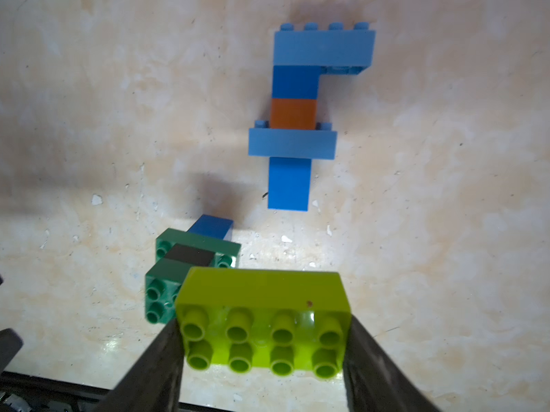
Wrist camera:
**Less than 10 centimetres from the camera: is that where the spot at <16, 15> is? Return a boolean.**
False

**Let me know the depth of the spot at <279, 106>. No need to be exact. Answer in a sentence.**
It's about 16 centimetres away.

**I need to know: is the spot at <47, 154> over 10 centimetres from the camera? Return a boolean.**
True

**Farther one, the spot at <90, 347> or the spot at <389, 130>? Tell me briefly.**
The spot at <90, 347>, I'd say.

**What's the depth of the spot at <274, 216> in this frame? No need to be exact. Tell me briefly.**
Estimated at 22 centimetres.

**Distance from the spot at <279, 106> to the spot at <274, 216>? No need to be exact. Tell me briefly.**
approx 9 centimetres

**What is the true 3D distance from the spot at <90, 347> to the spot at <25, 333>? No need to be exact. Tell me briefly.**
Around 10 centimetres.

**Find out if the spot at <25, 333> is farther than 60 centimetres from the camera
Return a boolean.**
False

